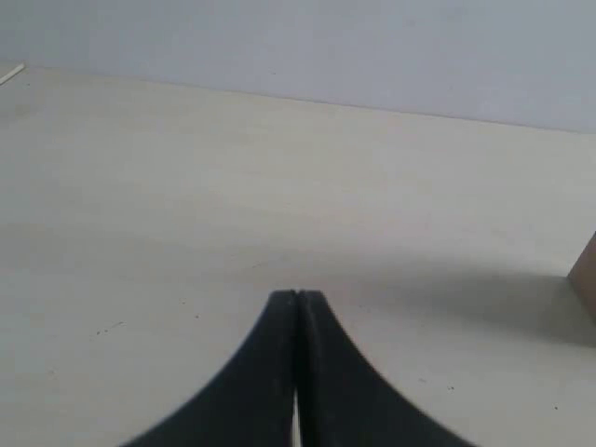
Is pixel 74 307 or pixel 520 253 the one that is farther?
pixel 520 253

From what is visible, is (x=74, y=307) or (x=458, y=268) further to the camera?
(x=458, y=268)

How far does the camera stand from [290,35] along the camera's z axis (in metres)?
0.617

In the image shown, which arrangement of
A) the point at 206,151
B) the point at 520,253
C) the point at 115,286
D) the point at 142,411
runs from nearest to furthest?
the point at 142,411
the point at 115,286
the point at 520,253
the point at 206,151

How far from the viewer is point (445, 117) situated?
678 millimetres

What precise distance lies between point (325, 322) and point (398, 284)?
0.299 metres

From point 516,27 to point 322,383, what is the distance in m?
0.652

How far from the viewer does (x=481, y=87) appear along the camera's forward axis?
65.5 centimetres

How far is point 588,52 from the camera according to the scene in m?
0.622

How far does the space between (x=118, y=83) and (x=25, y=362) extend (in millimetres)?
448

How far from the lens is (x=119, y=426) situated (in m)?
0.264

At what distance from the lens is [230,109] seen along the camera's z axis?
61.8 cm

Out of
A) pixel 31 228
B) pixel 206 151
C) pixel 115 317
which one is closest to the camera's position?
pixel 115 317

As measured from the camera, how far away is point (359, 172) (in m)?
0.524

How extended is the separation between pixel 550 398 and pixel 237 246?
0.838ft

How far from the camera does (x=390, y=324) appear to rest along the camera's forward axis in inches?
13.66

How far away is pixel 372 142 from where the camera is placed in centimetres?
59.0

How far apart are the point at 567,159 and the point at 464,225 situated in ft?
0.826

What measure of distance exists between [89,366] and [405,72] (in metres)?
0.535

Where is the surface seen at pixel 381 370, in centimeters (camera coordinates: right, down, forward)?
(5.8, 11.4, 31.4)

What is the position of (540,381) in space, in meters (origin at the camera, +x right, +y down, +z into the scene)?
(0.170, 0.124, 0.322)

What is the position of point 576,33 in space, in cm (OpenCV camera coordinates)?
(36.8, -22.1, 60.7)

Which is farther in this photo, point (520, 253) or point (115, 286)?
point (520, 253)
